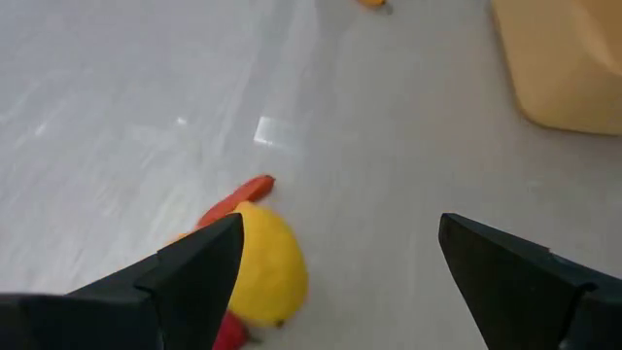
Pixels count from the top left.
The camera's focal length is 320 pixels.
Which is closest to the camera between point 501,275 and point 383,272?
Point 501,275.
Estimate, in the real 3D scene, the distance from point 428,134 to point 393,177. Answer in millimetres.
54 millimetres.
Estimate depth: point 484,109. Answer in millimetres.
282 millimetres.
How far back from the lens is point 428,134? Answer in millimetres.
261 millimetres.
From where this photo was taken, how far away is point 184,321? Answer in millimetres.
70 millimetres.
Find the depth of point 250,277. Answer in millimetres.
157 millimetres.
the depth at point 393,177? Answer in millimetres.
241 millimetres.
